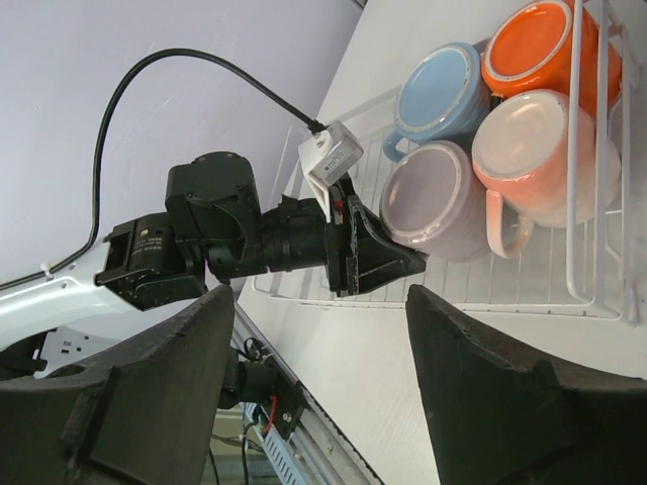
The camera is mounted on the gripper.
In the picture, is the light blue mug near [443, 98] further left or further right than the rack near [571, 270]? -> Left.
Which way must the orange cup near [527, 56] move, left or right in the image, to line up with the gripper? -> Left.
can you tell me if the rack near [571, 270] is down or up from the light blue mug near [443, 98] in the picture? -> Down.
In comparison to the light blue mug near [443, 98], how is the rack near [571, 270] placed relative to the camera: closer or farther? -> Closer.
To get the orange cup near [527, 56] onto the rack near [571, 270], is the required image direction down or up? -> Down.
